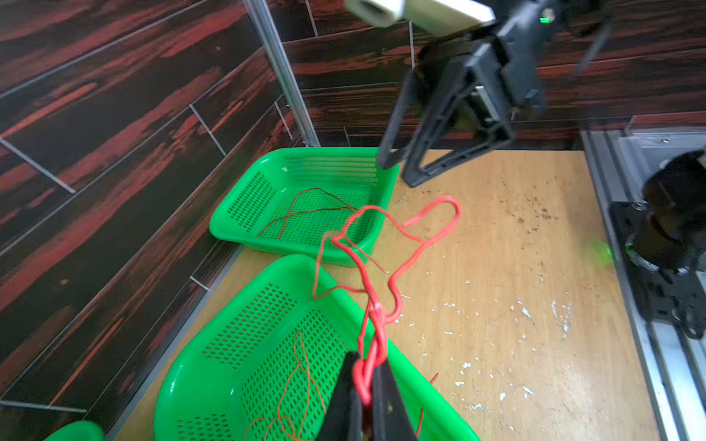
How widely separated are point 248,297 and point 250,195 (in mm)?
289

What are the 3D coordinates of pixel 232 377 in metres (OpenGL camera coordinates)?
(-0.213, -0.230, -0.397)

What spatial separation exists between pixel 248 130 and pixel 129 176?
0.269 meters

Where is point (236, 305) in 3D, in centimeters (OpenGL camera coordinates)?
(-19.2, -11.4, -37.2)

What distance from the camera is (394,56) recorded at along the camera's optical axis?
0.567 meters

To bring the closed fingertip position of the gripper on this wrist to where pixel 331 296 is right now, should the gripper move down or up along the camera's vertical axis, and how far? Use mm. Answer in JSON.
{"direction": "down", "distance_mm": 49}

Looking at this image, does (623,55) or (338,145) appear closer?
(623,55)

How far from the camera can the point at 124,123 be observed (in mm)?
384

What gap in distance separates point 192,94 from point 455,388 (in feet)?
2.123

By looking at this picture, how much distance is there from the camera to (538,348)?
34.0cm

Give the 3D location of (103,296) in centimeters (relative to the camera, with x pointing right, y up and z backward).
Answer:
(-40.7, -10.4, -38.5)

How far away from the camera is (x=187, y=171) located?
479mm

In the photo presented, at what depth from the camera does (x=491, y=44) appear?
150 millimetres

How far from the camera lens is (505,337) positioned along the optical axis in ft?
1.174

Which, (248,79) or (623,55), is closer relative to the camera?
(623,55)

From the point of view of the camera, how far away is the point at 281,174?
0.651m

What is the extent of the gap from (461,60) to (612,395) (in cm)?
39.9

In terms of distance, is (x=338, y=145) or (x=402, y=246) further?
(x=338, y=145)

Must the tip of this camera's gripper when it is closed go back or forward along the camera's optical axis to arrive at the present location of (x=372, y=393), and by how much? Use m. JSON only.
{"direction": "back", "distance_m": 0.024}

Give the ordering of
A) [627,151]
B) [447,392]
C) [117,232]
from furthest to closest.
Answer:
[627,151] → [117,232] → [447,392]

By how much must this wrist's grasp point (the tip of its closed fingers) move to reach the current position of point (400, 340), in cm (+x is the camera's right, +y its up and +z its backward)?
(5.7, -11.8, -29.2)

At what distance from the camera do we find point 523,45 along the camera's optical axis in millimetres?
150

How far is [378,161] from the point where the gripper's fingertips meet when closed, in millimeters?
173

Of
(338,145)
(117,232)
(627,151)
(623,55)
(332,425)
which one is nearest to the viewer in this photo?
(332,425)

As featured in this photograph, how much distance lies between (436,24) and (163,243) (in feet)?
1.745

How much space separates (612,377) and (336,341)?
36.5 cm

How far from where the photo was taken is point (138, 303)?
43.0 cm
